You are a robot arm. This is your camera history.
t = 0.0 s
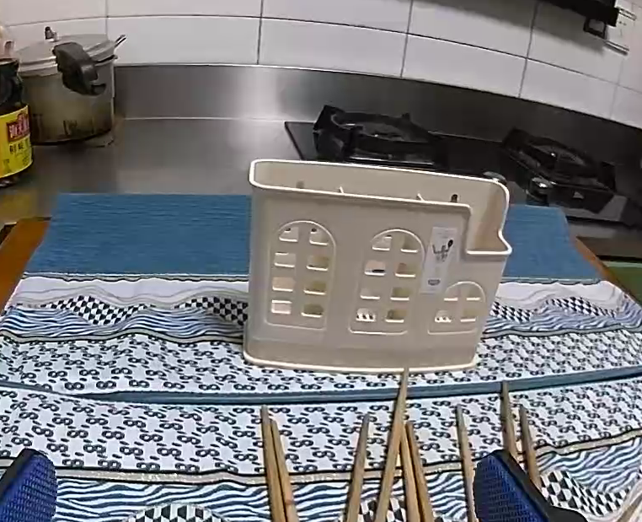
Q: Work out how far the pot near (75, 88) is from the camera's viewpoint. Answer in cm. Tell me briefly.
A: Roughly 76.3 cm.
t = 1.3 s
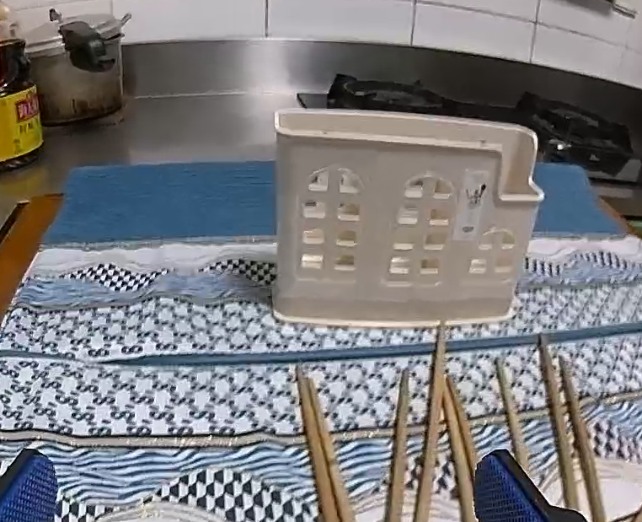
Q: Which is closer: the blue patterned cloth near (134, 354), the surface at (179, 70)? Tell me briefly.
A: The blue patterned cloth near (134, 354) is closer.
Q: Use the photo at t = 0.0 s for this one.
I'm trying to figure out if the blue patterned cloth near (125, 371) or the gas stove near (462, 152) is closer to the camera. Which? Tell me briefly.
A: Closer: the blue patterned cloth
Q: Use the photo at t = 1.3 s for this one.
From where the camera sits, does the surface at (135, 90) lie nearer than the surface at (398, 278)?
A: No.
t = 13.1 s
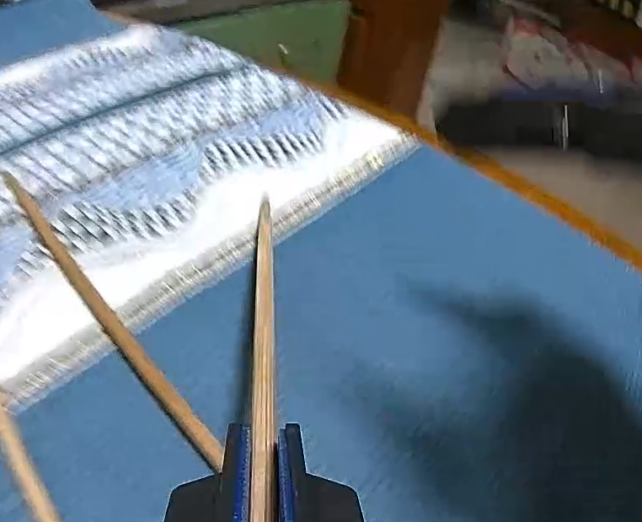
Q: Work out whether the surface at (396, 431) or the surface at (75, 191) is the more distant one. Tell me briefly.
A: It's the surface at (75, 191).
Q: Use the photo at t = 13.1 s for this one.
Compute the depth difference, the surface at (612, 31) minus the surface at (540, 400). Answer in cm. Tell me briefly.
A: The surface at (612, 31) is farther by 351.0 cm.
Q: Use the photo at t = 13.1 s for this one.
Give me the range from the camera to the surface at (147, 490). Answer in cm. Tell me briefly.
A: That's 15.5 cm.
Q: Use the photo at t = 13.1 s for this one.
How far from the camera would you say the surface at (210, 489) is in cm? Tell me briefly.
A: Maybe 8.9 cm.
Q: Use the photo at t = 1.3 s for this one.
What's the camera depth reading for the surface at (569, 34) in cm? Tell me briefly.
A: It's 115.0 cm away.
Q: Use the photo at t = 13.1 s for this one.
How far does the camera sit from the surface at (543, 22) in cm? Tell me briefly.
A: The surface at (543, 22) sits about 406.2 cm away.
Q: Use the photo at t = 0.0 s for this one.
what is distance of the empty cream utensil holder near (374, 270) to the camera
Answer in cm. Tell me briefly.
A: Around 35.8 cm.
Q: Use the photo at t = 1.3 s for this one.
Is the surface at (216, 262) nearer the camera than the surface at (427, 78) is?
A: Yes.
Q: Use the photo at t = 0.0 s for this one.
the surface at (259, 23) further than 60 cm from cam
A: Yes.
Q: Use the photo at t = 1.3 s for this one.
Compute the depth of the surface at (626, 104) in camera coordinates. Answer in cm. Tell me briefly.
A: It's about 124.8 cm away.
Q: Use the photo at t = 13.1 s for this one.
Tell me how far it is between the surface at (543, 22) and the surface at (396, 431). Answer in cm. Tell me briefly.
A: My estimate is 490.8 cm.
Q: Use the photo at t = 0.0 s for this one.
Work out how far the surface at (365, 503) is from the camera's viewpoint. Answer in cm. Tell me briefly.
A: The camera is 29.4 cm from the surface at (365, 503).
